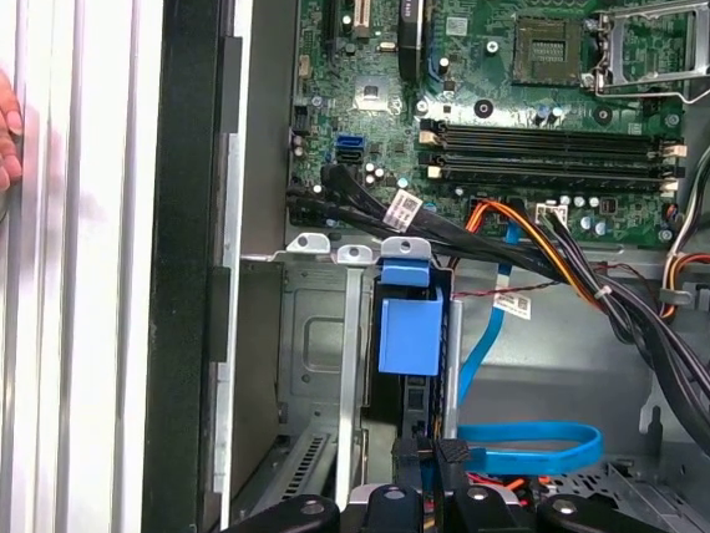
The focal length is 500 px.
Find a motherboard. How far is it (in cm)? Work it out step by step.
Location: (446, 79)
Edge pixels: (296, 91), (682, 108)
Size in the image = sqrt((682 - 296)**2 + (108 - 91)**2) = 386 px
True size ~ 24.5 cm
Depth = focal length * true size / size in the image = 500 * 24.5 / 386 = 31.7 cm
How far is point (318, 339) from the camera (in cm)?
33.1
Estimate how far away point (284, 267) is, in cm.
33.0
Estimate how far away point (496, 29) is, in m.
0.312
